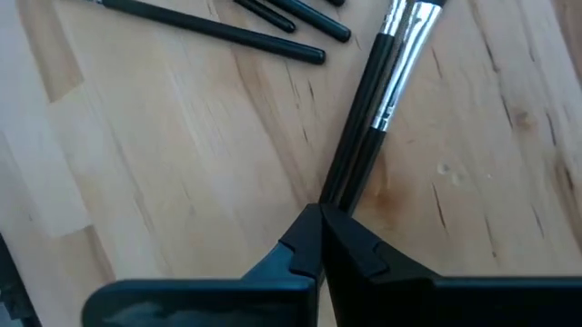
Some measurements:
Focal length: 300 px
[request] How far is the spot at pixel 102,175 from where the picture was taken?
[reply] about 15.3 cm
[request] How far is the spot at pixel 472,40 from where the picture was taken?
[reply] about 8.8 cm
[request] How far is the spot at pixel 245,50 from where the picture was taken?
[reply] about 11.3 cm
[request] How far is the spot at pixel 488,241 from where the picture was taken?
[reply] about 9.7 cm
